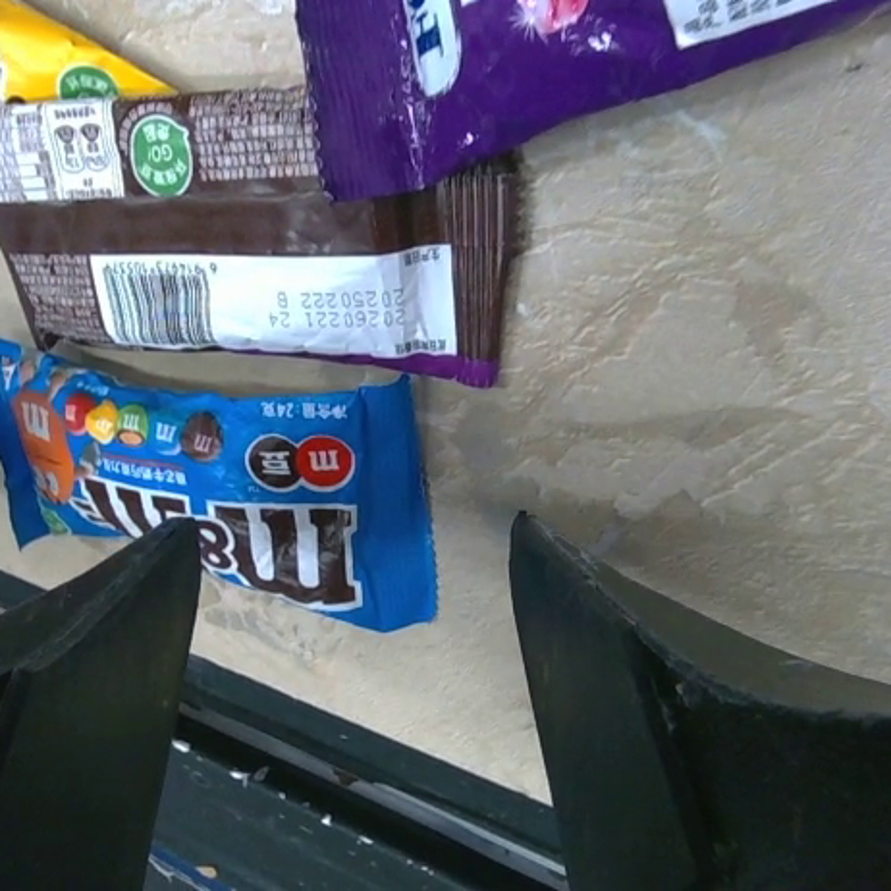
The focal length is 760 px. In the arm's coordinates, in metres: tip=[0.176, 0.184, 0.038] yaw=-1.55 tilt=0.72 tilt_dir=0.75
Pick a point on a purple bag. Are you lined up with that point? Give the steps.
Purple bag: pixel (558, 43)
Spot straight below the gripper: (403, 491)
Gap right in the picture ~ 0.032 m
Gap up in the picture ~ 0.085 m
Picture right, in the arm's axes = (cos(yaw), sin(yaw)) = (cos(-1.55), sin(-1.55)) = (0.021, -1.000)
Picture up, in the arm's axes = (-sin(yaw), cos(yaw)) = (1.000, 0.021)
Move = gap right * picture right + gap up * picture up = 0.032 * (0.021, -1.000) + 0.085 * (1.000, 0.021) = (0.086, -0.030) m
New position = tip + move = (0.176, 0.184) + (0.086, -0.030) = (0.262, 0.154) m
Length of the move = sqrt(0.086**2 + (-0.030)**2) = 0.091 m
Lined up (within 0.02 m)? 0.091 >= 0.02, so no
